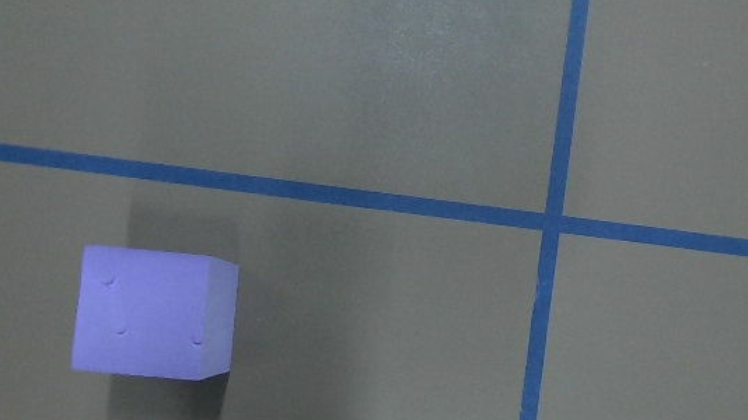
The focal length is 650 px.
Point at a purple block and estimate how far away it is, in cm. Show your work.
Pixel: (154, 315)
Opposite edges: (79, 307), (233, 321)
Apparent size = sqrt((233 - 79)^2 + (321 - 307)^2) = 155 px
Actual size: about 7.8 cm
Distance from the camera = focal length * actual size / apparent size = 650 * 7.8 / 155 = 32.7 cm
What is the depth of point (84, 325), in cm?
30.6
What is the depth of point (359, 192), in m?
0.373
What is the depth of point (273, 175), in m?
0.372
